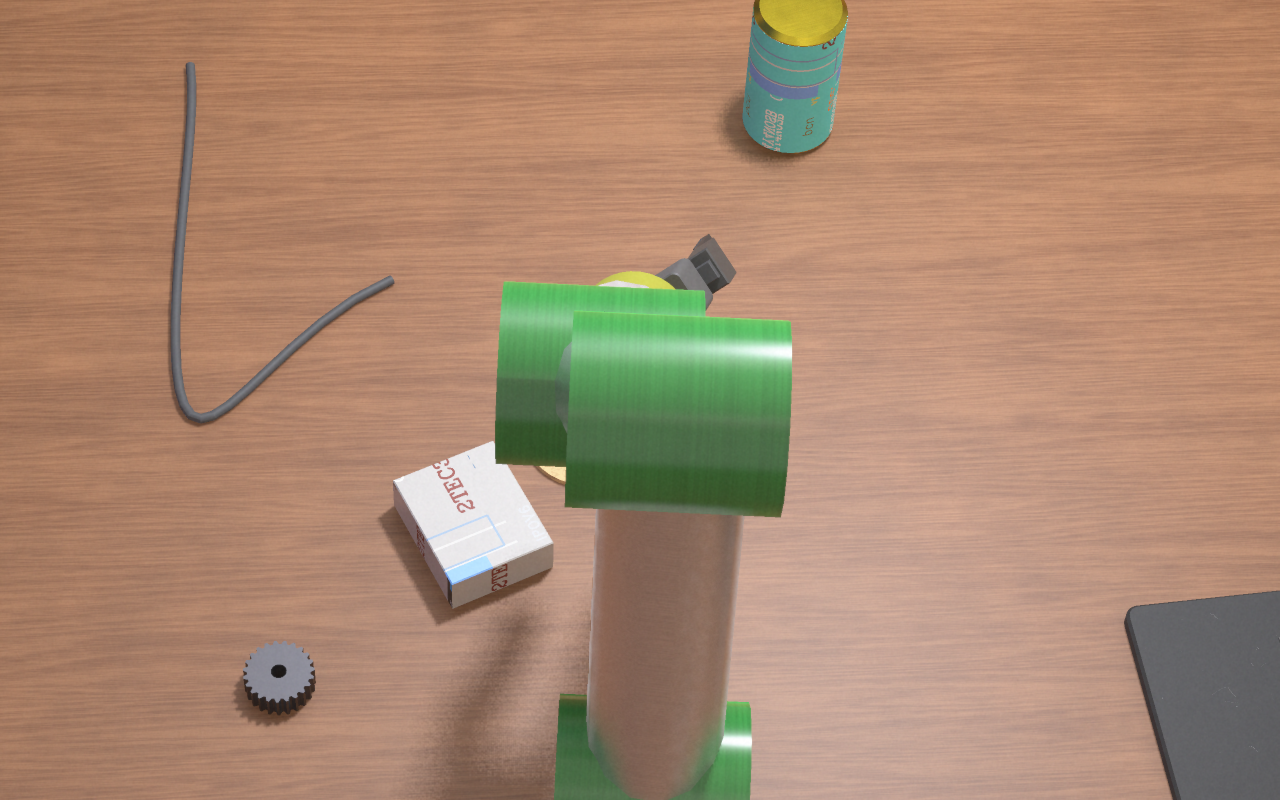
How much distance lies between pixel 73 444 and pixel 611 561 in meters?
0.617

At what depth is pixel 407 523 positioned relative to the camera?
1.952 meters

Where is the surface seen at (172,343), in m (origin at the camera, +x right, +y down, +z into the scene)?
(-0.317, -0.038, 2.032)

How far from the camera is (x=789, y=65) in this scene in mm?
2080

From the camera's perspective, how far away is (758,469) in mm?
1413

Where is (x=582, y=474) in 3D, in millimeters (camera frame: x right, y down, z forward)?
(-27, 35, 1418)

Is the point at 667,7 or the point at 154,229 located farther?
the point at 667,7

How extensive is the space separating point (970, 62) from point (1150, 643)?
513 mm

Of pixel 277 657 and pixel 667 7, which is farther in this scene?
pixel 667 7

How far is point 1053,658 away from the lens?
1920mm

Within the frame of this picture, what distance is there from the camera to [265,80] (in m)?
2.182

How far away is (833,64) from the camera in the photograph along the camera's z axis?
82.45 inches

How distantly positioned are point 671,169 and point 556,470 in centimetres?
27.8

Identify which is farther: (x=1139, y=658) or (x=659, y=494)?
(x=1139, y=658)

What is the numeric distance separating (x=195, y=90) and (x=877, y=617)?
2.109 ft

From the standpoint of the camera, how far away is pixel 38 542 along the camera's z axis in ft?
6.372

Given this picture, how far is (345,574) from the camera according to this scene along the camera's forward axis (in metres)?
1.937

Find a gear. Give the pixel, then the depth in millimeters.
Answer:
[279, 678], 1871 millimeters
